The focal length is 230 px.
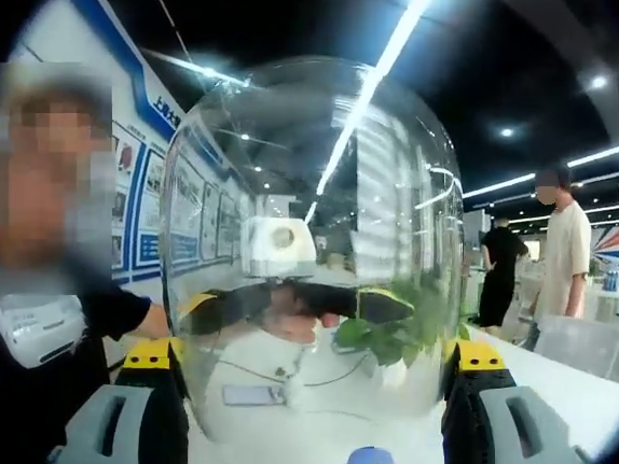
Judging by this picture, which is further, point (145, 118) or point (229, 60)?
point (229, 60)

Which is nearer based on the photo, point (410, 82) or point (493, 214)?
point (410, 82)

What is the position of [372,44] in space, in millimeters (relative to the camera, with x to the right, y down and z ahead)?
(555, -1692, 1476)

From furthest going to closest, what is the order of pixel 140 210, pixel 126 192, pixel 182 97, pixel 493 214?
pixel 493 214, pixel 182 97, pixel 140 210, pixel 126 192

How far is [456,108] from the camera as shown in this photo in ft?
6.554

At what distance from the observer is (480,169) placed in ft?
9.699

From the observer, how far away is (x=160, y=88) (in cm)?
151.1

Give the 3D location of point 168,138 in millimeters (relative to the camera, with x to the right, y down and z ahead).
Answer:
(-1481, -980, 1914)

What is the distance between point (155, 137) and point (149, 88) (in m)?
0.498

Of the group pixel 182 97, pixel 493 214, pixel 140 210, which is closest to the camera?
pixel 140 210

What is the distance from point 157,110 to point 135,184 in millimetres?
765

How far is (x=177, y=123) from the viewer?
79.00 inches

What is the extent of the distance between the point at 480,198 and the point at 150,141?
557.5cm

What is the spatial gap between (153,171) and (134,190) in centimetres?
33.9

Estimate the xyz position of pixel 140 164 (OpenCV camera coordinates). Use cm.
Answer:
(-148.8, -59.4, 153.7)

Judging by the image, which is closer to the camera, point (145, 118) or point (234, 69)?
point (145, 118)

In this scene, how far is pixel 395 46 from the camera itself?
1196 mm

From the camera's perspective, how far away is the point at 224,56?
5.813 ft

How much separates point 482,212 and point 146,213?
205.34 inches

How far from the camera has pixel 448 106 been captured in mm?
2023

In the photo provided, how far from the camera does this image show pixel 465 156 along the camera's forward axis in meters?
2.825

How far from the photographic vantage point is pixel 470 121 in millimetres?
2092

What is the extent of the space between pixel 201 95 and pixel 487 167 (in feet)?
14.282
